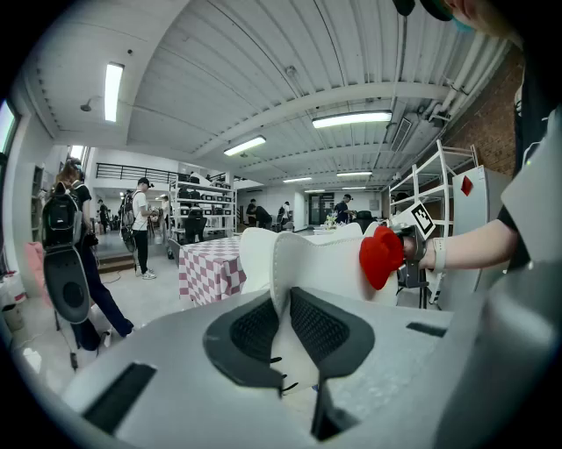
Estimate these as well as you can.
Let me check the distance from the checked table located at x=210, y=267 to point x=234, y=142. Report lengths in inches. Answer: Approximately 135 in
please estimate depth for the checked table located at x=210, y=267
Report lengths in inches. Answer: Approximately 30 in
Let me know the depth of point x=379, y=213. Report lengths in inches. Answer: Approximately 206 in
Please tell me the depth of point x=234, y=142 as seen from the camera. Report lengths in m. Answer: Approximately 3.06 m
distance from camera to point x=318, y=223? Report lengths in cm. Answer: Approximately 620 cm
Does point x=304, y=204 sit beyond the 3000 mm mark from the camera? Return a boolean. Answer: True
